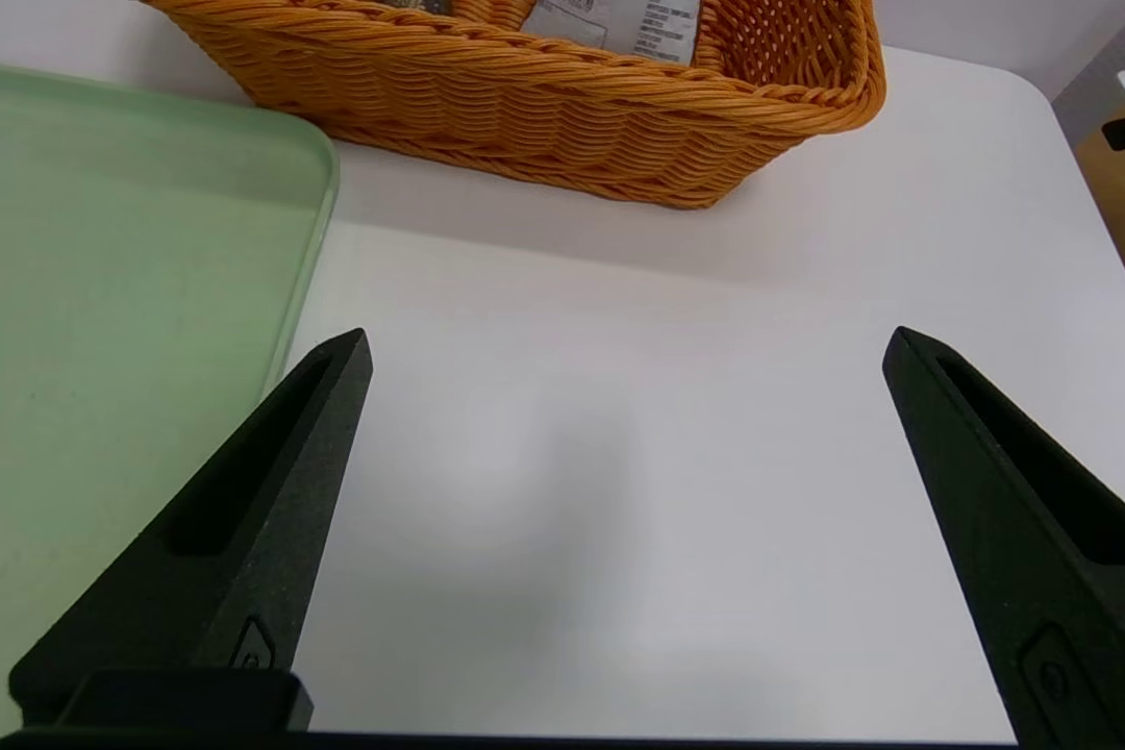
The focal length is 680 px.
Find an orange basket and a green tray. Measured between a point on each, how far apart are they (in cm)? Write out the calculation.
Orange basket: at (461, 92), depth: about 26.2 cm
Green tray: at (115, 209), depth: about 27.5 cm
Difference across the image: about 15.0 cm
Depth difference = 27.5 - 26.2 = 1.3 cm
Total distance = sqrt(difference across the image^2 + depth difference^2) = sqrt(15.0^2 + 1.3^2) = 15.1 cm
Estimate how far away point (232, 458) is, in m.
0.089
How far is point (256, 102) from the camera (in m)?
0.301
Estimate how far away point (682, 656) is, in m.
0.221
